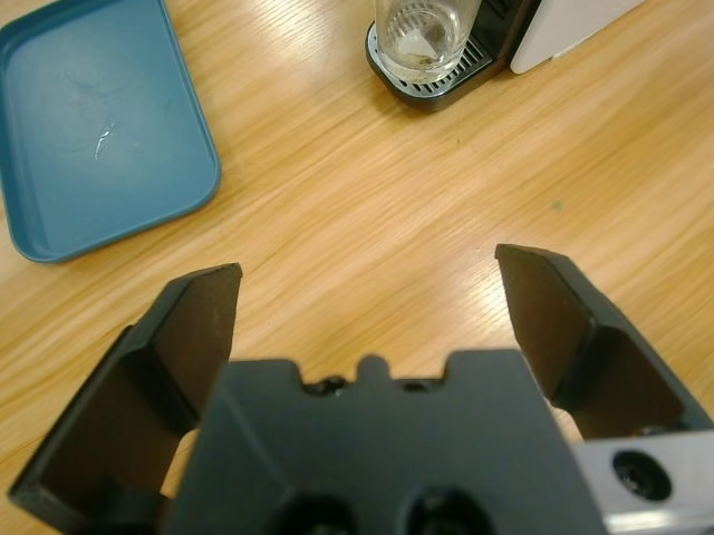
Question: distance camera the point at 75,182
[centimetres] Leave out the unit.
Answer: 26.2

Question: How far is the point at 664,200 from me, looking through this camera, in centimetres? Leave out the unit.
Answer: 25.9

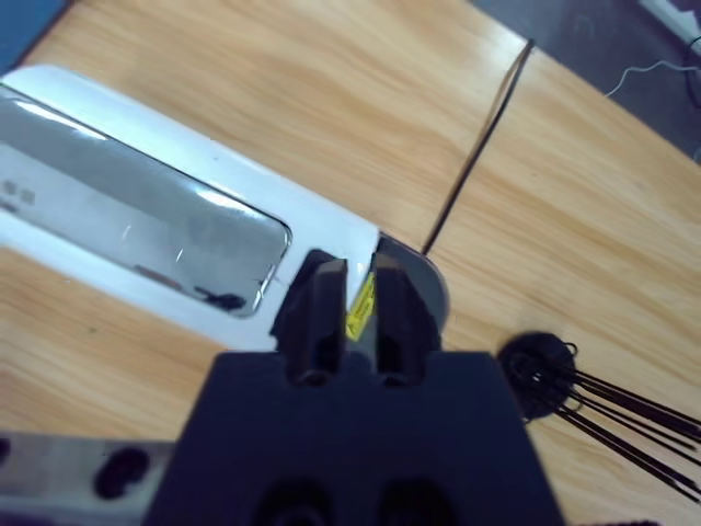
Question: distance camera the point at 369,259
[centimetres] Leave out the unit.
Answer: 16.4

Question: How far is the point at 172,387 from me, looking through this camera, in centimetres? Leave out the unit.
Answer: 35.9

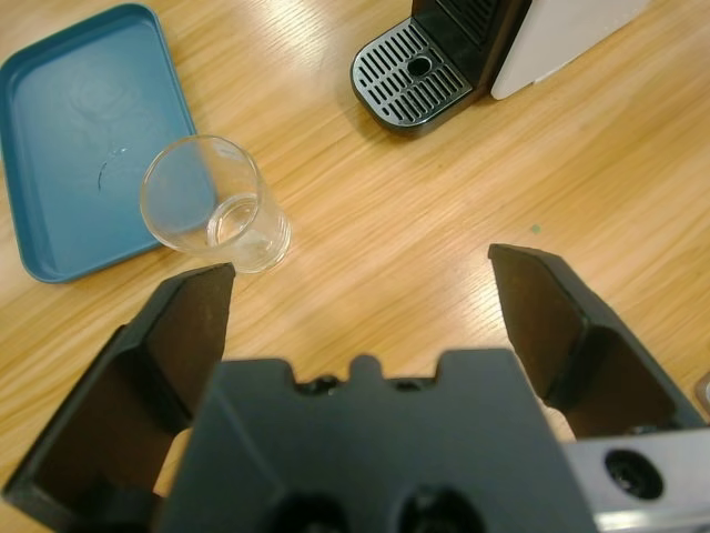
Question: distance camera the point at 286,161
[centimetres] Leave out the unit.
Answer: 28.2

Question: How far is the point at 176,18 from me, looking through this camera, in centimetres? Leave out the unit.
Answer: 30.5

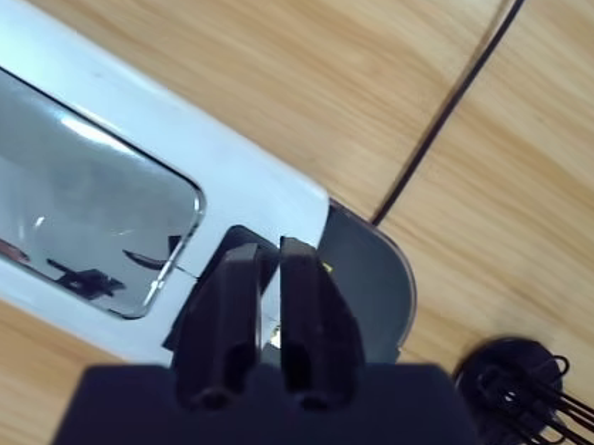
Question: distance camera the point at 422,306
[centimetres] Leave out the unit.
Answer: 38.4

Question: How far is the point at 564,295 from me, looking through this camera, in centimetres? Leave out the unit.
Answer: 40.7

